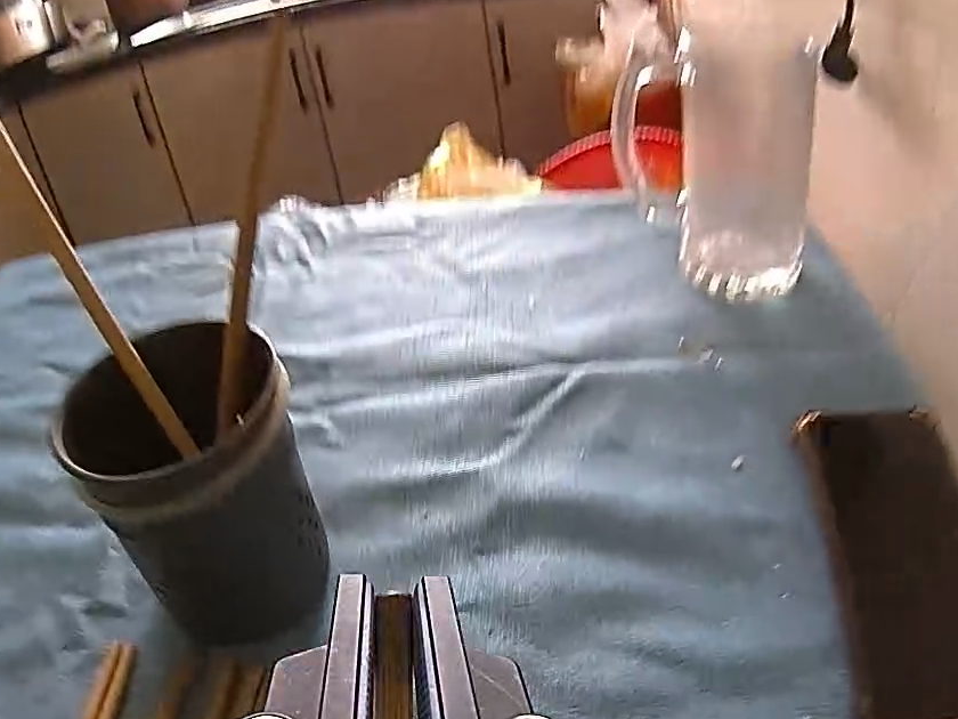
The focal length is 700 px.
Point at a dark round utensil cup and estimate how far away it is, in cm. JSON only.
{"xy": [225, 528], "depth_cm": 22.3}
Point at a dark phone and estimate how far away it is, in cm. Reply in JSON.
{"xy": [935, 647], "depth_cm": 18.9}
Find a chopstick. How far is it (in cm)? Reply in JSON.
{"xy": [123, 348], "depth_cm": 24.1}
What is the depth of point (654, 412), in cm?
32.2
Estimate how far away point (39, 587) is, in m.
0.303
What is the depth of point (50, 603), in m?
0.294
